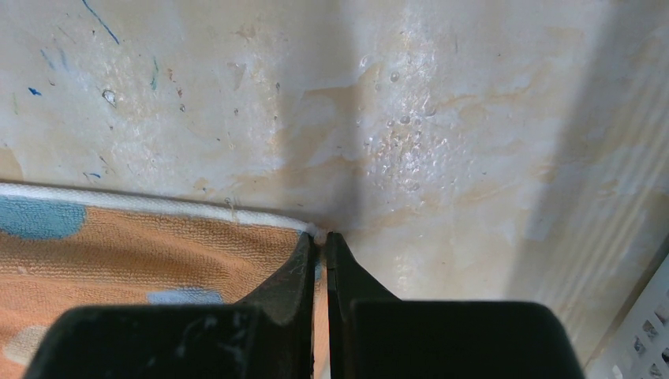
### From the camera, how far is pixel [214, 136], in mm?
127 mm

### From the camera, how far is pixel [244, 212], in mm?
144 mm

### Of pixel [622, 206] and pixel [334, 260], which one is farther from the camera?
Pixel [622, 206]

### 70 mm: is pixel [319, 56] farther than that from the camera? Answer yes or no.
Yes

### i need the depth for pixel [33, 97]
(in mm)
120 mm

